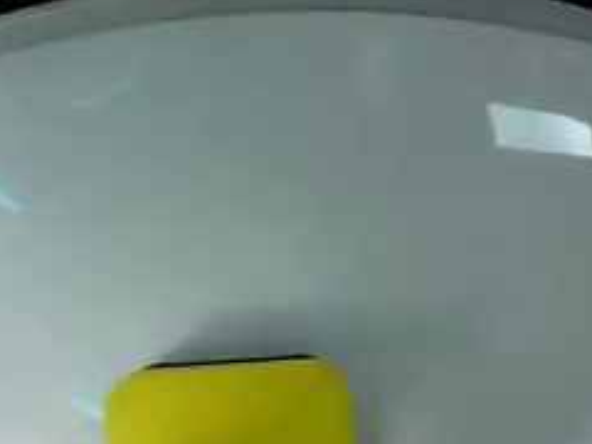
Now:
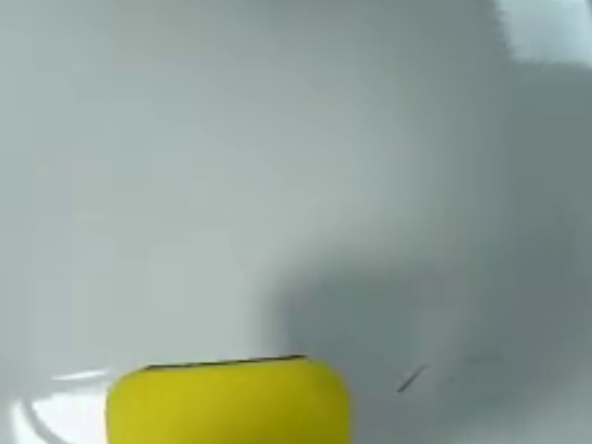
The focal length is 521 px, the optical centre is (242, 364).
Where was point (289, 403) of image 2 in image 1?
moved
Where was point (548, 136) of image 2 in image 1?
out of view
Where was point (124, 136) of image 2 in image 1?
out of view
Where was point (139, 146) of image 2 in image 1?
out of view
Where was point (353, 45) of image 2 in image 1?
out of view
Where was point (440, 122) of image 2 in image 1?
out of view
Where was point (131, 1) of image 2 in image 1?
out of view
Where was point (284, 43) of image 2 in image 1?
out of view
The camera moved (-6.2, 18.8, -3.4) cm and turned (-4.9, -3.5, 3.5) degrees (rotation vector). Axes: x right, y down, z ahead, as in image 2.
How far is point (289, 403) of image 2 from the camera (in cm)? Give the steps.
Same point in image 1: it moved, so can't triangulate
Depth by eye ≈ 9.5 cm
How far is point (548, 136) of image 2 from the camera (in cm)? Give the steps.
Same point in image 1: out of view, so can't triangulate
Depth by eye ≈ 16.8 cm
